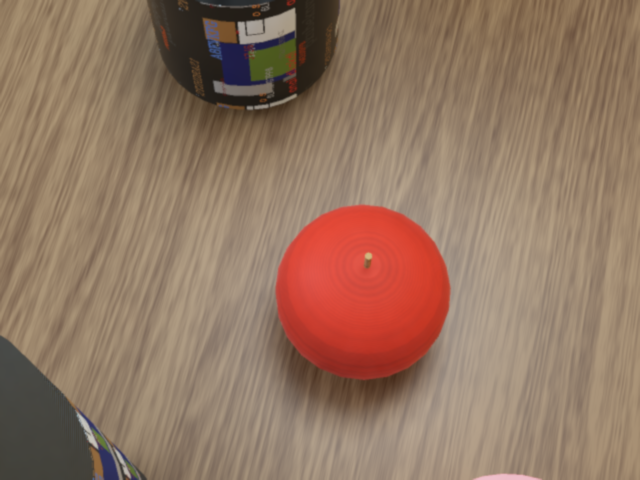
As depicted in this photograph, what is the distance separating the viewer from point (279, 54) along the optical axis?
42.9 cm

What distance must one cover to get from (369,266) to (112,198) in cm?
13.7

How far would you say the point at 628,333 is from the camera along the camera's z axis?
1.443 ft

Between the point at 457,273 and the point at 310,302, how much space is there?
8.9 centimetres

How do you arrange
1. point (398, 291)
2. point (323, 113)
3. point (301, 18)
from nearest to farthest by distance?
point (398, 291) < point (301, 18) < point (323, 113)

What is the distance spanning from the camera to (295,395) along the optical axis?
0.429 metres

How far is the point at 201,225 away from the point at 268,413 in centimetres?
8.7

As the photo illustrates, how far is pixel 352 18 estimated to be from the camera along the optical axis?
0.492m

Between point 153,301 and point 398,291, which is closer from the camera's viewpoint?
point 398,291

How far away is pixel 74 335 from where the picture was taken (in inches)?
17.18

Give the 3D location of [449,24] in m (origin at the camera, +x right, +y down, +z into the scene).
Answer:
(0.061, -0.101, 0.492)

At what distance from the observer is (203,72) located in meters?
0.444

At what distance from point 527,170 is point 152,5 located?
0.177 m

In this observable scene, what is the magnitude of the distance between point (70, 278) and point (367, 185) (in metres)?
0.134

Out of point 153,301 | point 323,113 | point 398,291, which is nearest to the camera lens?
point 398,291

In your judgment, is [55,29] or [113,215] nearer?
[113,215]

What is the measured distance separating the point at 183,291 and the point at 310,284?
0.263ft

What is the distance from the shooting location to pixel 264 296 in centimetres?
44.3

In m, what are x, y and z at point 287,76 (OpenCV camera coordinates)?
(-0.014, -0.070, 0.449)

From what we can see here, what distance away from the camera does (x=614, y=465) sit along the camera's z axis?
0.420 meters

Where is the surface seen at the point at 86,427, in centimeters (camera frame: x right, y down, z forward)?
(-6.3, 5.0, 28.1)

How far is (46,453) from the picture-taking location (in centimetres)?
22.9

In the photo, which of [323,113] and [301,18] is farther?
[323,113]
